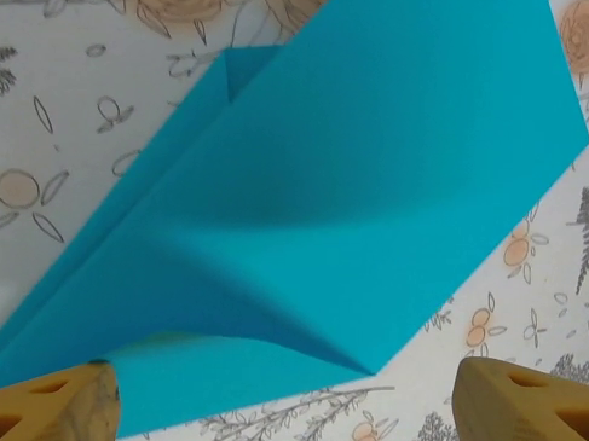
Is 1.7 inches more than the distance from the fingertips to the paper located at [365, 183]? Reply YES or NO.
NO
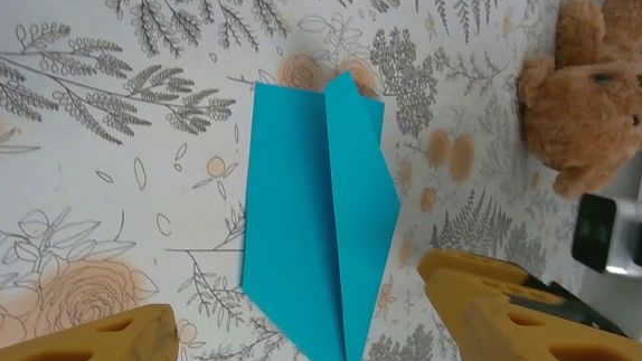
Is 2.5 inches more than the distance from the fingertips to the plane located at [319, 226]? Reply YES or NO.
NO
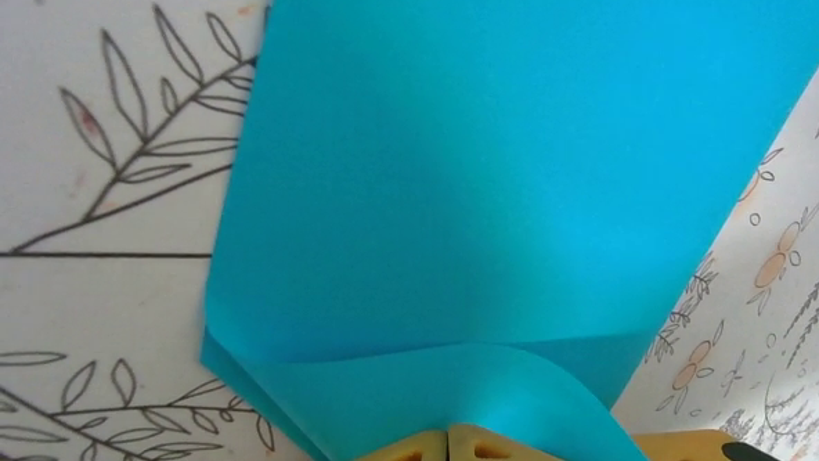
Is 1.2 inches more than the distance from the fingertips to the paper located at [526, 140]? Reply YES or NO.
NO
